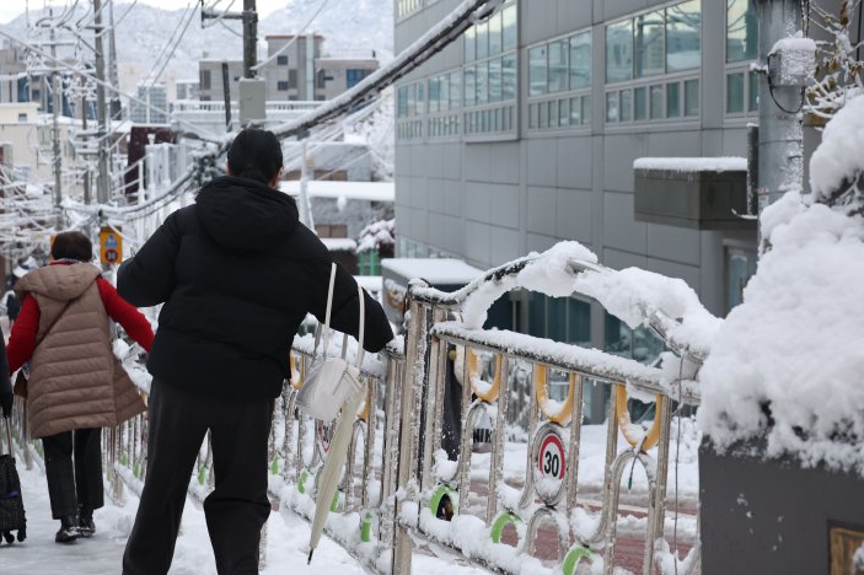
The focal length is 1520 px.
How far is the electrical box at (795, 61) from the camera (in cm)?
889.8
